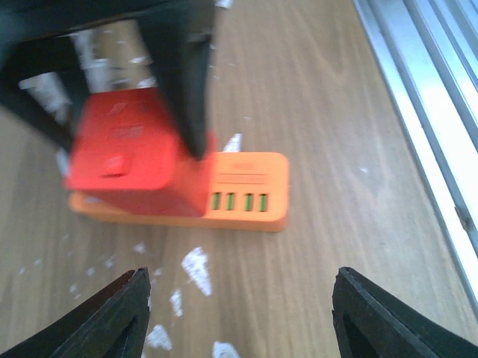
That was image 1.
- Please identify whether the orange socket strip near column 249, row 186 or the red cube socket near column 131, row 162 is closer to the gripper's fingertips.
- the red cube socket
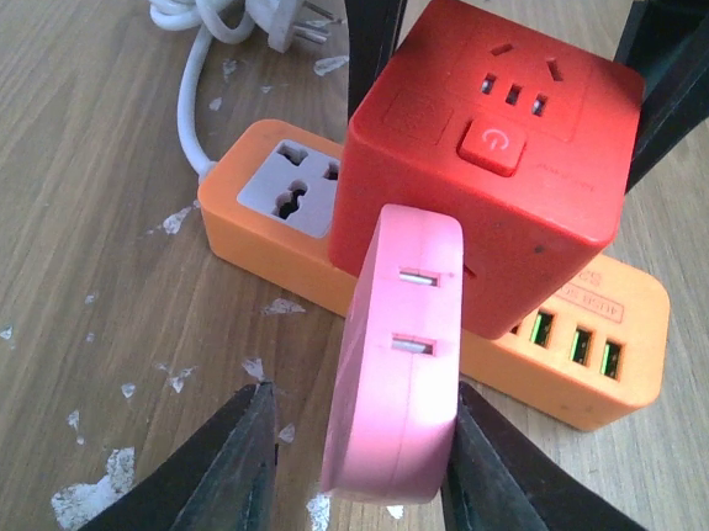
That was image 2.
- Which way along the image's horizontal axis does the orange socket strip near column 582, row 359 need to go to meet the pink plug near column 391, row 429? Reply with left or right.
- left
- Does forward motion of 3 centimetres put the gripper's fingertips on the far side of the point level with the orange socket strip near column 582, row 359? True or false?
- false
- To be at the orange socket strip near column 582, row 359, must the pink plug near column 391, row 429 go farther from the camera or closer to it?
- farther
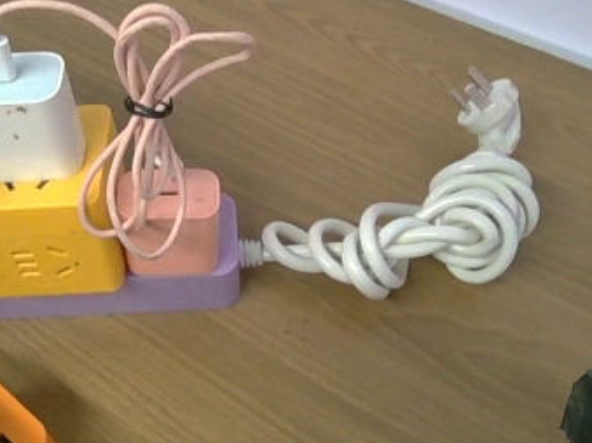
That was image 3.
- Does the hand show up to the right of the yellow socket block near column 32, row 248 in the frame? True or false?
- true
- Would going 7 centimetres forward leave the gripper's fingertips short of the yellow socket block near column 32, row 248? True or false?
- true
